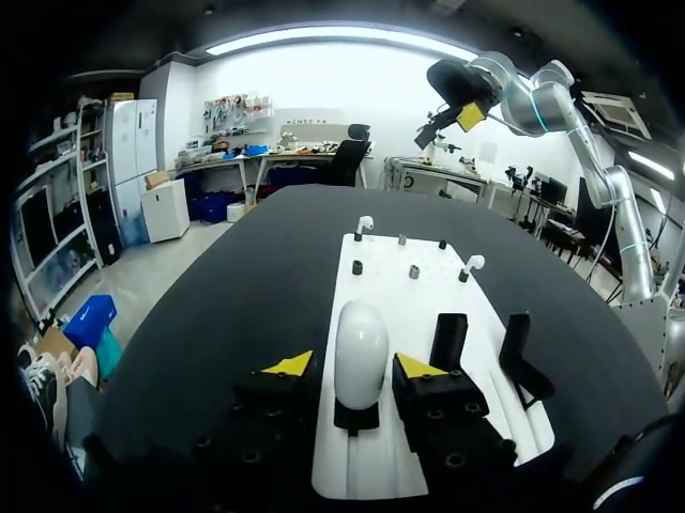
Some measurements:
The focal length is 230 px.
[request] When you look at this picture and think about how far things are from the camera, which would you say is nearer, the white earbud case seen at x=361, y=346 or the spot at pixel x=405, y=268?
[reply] I'd say the white earbud case seen at x=361, y=346.
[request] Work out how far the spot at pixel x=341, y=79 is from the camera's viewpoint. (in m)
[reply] Maybe 2.156 metres.
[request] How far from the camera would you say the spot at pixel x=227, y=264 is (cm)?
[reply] The spot at pixel x=227, y=264 sits about 24.4 centimetres away.
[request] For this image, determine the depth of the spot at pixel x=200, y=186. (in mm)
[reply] Somewhere near 2635 millimetres.
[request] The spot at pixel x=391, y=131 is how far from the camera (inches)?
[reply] It's roughly 99.4 inches from the lens.
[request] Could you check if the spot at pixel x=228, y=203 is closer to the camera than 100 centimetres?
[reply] nope
